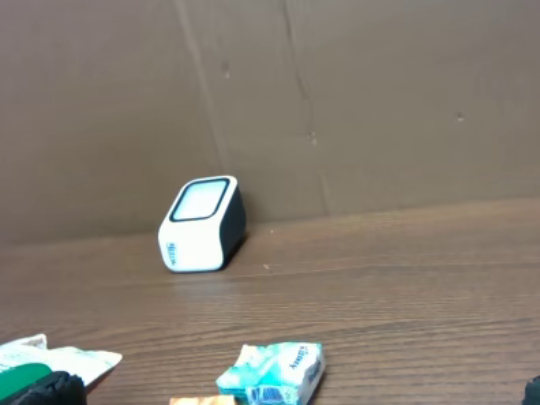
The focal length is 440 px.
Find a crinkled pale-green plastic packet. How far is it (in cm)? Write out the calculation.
Location: (272, 378)
Endpoints: (230, 368), (317, 380)
Size in the image = √((317 - 230)² + (380 - 368)²) = 88 px
Physical size ≈ 6.9 cm
Distance = focal length × physical size / size in the image = 440 × 6.9 / 88 = 34.5 cm
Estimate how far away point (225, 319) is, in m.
0.467
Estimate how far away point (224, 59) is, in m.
0.600
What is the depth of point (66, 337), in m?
0.501
